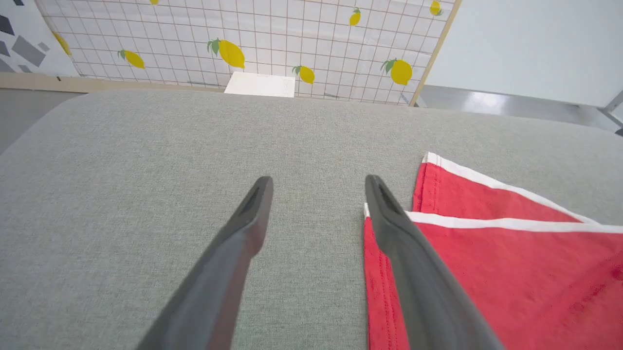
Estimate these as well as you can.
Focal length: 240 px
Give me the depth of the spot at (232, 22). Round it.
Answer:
0.71 metres
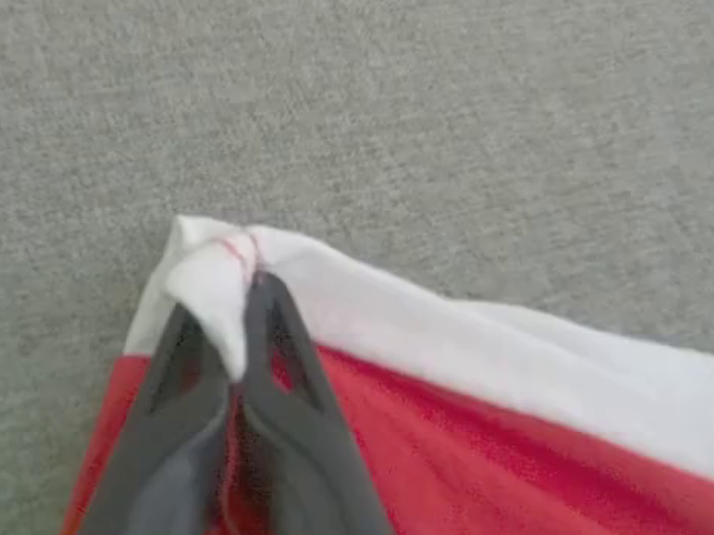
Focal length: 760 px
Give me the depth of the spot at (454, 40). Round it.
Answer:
0.14 metres
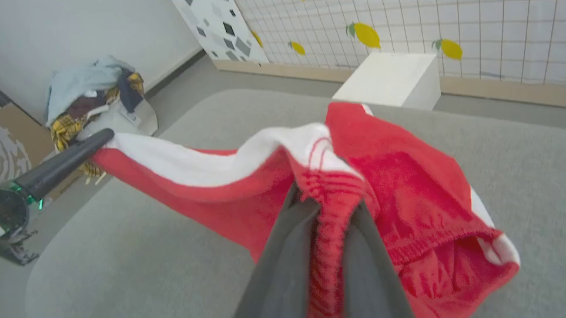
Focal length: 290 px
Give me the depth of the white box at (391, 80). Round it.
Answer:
0.75 metres
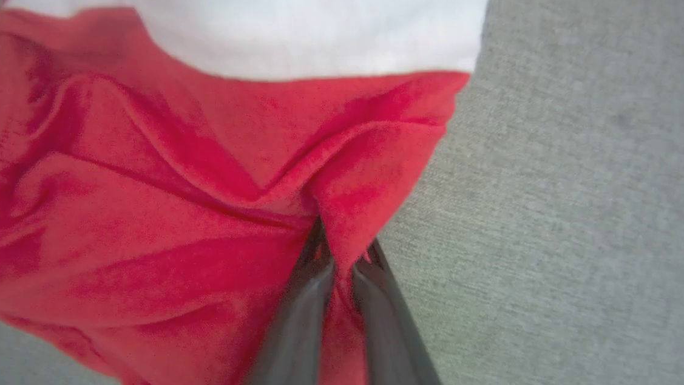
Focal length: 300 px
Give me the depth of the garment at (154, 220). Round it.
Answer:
0.09 metres
